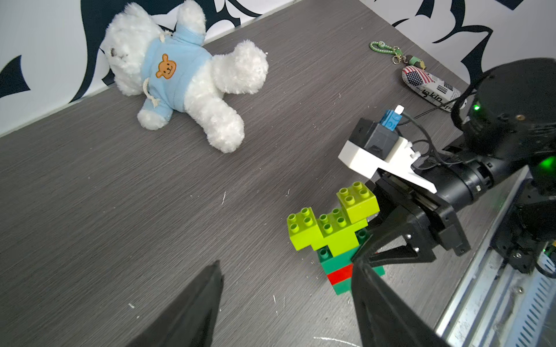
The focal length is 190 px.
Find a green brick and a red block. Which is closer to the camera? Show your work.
Green brick: pixel (358, 199), depth ≈ 19.0 cm
Red block: pixel (340, 275), depth ≈ 21.7 cm
Compare the depths: 19.0 < 21.7
Closer to the camera: green brick
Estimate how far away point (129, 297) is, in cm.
28.1
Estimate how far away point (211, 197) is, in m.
0.346
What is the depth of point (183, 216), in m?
0.330
